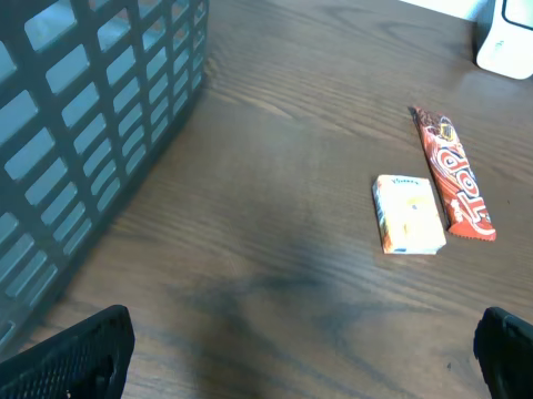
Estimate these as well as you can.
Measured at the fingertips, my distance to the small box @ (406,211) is 26.0 centimeters.
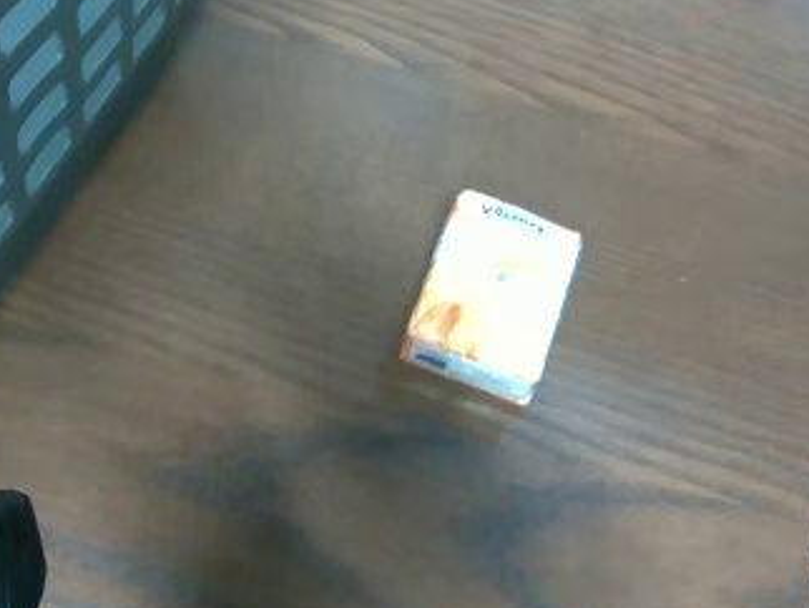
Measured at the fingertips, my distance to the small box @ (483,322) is 21.0 centimeters.
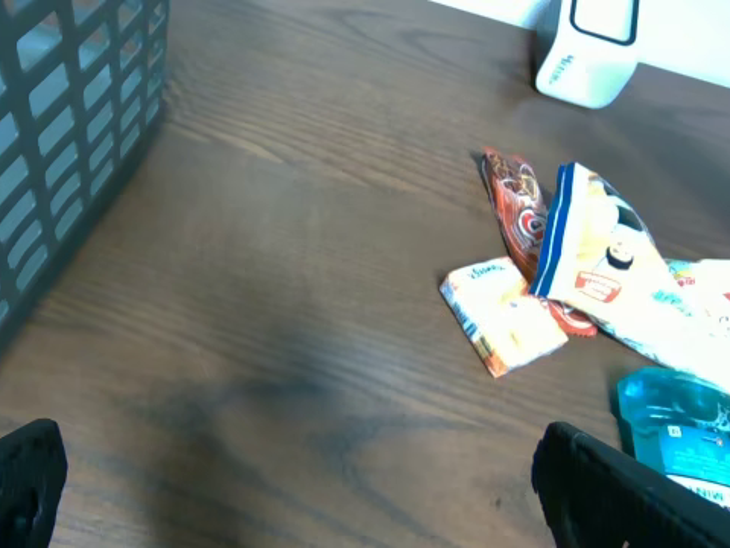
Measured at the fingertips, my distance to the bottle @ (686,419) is 33.1 centimeters.
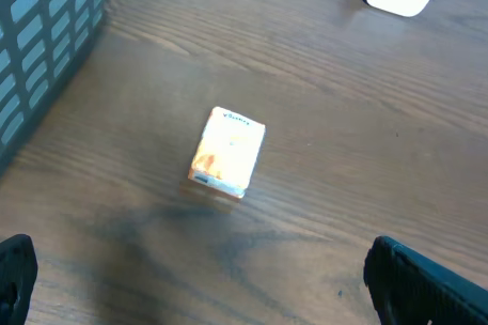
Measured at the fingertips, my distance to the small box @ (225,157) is 21.3 centimeters.
